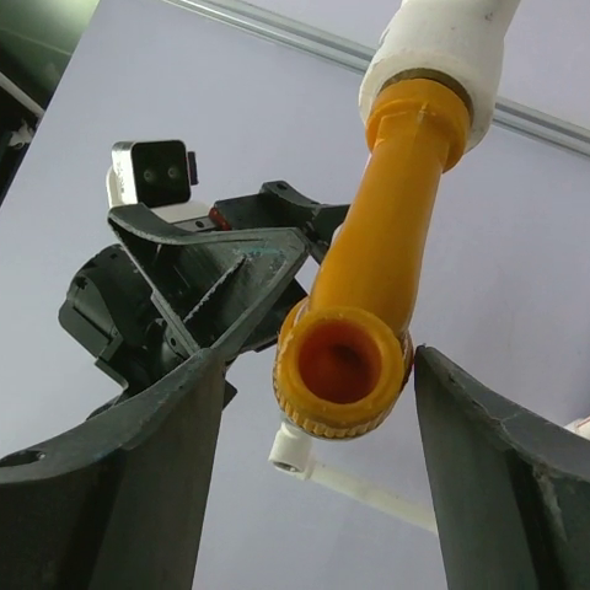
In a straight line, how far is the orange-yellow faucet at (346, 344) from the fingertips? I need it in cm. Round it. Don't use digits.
Five centimetres
